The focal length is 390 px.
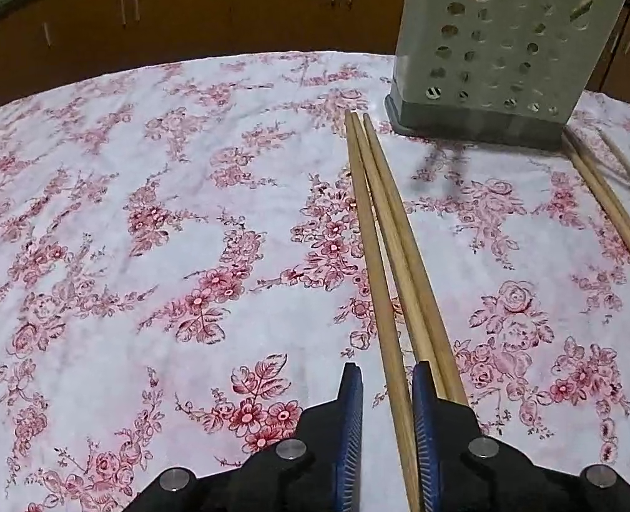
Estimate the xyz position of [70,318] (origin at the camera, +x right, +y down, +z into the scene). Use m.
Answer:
(-0.111, 0.025, 0.145)

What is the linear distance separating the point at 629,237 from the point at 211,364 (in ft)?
0.756

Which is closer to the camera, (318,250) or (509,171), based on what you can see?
(318,250)

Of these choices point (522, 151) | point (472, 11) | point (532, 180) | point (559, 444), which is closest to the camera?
point (559, 444)

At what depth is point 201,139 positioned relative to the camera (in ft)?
0.756

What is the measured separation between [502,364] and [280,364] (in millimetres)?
83

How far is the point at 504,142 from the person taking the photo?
0.234 metres

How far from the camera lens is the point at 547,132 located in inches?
9.01

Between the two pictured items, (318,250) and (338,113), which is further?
(338,113)

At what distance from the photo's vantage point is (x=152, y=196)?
7.69 inches

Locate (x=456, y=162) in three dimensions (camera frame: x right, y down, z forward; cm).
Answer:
(8.3, -5.8, 21.6)

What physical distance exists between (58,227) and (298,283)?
14.5 cm

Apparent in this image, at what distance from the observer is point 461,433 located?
2.81 inches

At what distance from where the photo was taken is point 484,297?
15.0 centimetres

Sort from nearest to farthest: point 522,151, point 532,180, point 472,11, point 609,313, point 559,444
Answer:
1. point 559,444
2. point 609,313
3. point 472,11
4. point 532,180
5. point 522,151

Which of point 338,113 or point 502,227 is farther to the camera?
point 338,113

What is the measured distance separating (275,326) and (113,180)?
5.66 inches

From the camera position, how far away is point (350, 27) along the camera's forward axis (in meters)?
1.189

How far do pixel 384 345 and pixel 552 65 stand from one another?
0.665 feet

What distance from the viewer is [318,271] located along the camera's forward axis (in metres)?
0.160

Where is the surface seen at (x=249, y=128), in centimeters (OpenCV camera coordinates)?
(-4.4, -8.2, 23.8)

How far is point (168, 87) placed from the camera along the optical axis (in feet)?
0.953

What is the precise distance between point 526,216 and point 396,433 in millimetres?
138
